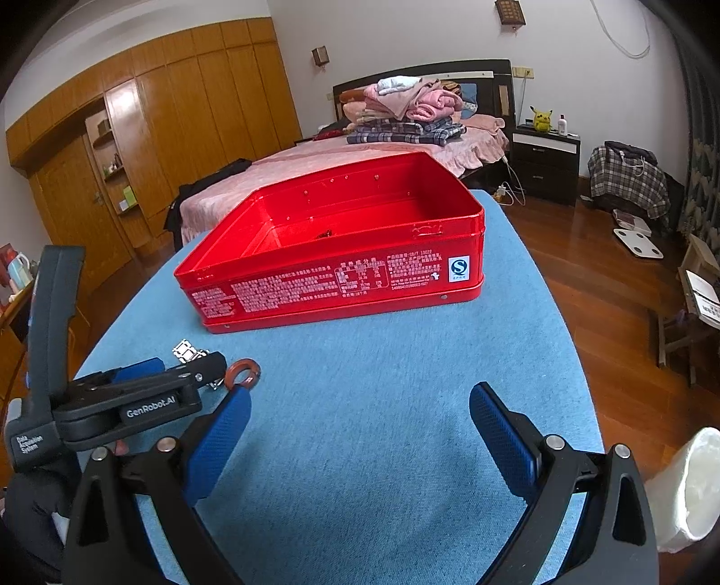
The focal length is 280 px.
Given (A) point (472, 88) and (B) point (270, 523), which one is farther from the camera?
(A) point (472, 88)

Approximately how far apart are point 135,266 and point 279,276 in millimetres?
3279

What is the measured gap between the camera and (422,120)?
1045 millimetres

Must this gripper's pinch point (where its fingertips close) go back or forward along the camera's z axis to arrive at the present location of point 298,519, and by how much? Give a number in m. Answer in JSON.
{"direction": "back", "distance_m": 0.025}

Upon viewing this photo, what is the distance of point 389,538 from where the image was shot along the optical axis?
3.59 inches

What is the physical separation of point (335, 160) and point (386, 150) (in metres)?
0.221

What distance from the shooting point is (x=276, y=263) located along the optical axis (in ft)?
0.583

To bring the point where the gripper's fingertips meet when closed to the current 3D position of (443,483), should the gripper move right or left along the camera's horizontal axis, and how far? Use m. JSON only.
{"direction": "right", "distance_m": 0.038}

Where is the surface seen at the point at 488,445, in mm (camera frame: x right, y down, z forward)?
(48, 52, 87)

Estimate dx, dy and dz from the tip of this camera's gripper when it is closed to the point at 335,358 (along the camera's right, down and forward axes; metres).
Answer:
(-0.017, -0.002, 0.052)

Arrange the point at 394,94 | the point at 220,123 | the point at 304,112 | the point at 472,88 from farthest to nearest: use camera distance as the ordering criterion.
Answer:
1. the point at 304,112
2. the point at 220,123
3. the point at 472,88
4. the point at 394,94

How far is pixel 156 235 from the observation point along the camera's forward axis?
238.3 cm

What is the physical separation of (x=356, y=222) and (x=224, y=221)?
0.539ft

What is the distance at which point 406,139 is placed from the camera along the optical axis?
1.147 meters

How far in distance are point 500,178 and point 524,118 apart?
25.61 inches

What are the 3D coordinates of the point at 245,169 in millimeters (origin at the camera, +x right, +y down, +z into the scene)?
(-791, -949, 1624)

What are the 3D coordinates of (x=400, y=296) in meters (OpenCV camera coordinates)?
(0.028, -0.007, 0.193)

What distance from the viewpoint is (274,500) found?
11.3 cm

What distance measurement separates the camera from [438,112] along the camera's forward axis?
3.328 ft

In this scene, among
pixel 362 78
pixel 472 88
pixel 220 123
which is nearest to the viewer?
pixel 472 88

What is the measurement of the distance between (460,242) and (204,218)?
1.214 metres

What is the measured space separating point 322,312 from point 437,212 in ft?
0.598

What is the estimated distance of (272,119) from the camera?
2.844 m

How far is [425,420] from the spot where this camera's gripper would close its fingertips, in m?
0.042

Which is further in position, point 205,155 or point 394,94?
point 205,155

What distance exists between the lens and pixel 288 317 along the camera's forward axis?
21.0cm

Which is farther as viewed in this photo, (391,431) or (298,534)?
(391,431)
